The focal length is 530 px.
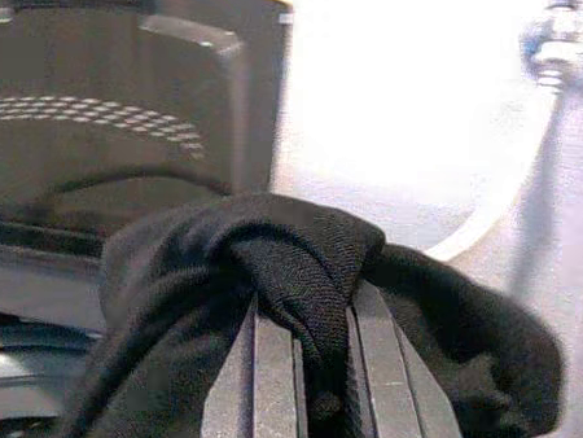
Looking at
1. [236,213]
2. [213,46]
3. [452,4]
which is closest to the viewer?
[236,213]

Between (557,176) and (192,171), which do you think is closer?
(192,171)

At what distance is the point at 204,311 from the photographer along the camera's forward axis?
98 mm

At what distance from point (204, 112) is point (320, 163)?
205 millimetres

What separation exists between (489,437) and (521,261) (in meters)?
0.59

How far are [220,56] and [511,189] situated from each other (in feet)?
1.09

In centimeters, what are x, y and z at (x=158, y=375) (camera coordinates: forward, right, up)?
(9.1, -2.4, -2.8)

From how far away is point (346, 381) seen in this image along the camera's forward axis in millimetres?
84

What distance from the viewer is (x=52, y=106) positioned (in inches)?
21.27

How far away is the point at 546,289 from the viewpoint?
2.097ft

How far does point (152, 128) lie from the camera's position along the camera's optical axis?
52.6 centimetres

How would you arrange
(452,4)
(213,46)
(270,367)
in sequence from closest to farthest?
(270,367), (213,46), (452,4)

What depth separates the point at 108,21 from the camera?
1.654 ft

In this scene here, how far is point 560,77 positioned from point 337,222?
1.947 ft

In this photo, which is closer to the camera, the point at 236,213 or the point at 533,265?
the point at 236,213

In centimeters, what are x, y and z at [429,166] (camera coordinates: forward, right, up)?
(64.7, 16.5, 6.4)

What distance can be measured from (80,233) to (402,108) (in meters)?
0.40

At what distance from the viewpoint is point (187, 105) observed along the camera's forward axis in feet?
1.68

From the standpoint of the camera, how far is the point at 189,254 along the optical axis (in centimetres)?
10.6

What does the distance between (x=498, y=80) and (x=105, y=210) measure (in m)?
0.46

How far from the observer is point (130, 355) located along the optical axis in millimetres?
99

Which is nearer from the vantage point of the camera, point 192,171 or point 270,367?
point 270,367

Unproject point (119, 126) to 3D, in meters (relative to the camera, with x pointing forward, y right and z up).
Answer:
(0.532, -0.179, 0.096)
